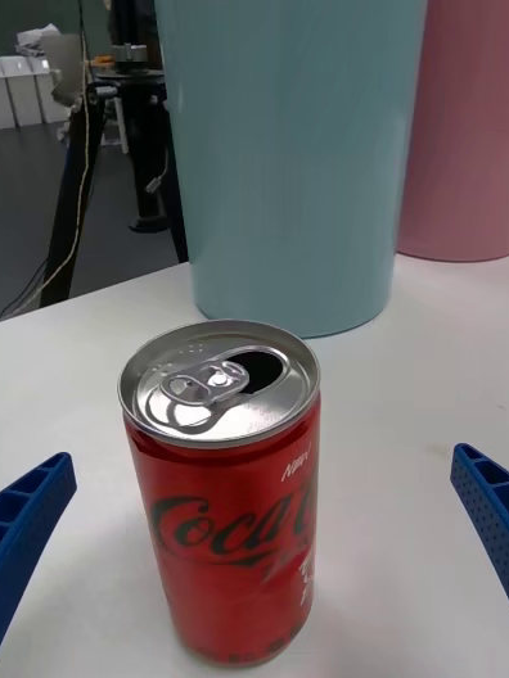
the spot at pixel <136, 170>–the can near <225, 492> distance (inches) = 27.2
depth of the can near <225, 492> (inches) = 4.7
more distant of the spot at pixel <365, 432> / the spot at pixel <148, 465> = spot at pixel <365, 432>
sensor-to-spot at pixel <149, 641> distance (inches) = 6.8
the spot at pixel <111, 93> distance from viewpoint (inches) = 24.7
